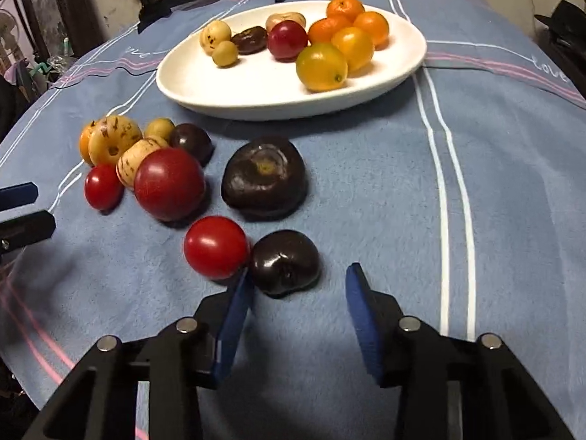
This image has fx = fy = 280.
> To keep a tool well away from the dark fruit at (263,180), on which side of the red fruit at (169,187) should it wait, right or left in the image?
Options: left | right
left
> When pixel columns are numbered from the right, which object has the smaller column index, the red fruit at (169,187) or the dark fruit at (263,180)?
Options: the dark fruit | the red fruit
the dark fruit
